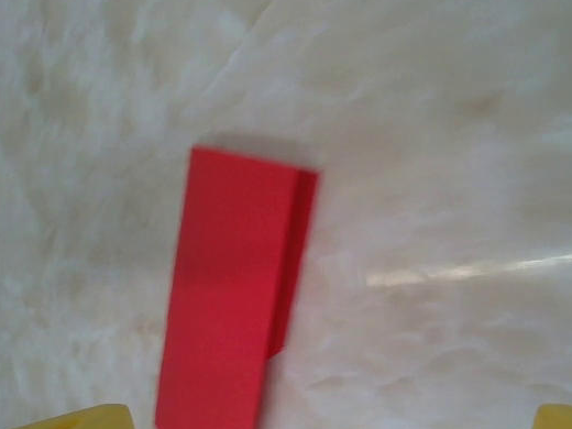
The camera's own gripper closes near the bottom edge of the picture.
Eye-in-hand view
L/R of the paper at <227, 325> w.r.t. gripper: left
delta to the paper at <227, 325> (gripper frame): left by 2.2 inches, down by 2.2 inches, forward by 4.8 inches
